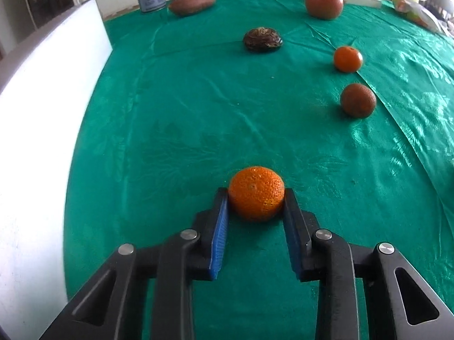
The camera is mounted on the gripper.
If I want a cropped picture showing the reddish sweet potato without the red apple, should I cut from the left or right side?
Right.

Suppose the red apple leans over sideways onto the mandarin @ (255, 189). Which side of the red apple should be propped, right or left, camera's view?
Left.

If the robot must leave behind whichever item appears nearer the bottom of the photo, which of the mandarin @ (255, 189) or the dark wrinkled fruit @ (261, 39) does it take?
The dark wrinkled fruit.

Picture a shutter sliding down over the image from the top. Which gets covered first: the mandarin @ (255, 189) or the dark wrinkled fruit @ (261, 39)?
The dark wrinkled fruit.

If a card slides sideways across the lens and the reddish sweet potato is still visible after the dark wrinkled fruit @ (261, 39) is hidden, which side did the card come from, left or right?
Right.

